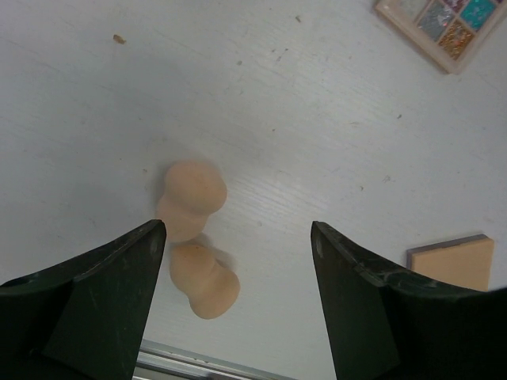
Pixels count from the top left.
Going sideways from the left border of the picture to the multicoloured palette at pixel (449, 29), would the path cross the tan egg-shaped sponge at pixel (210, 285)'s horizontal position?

yes

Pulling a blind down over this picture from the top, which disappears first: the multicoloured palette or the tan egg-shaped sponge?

the multicoloured palette

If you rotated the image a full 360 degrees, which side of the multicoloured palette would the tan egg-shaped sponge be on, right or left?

left

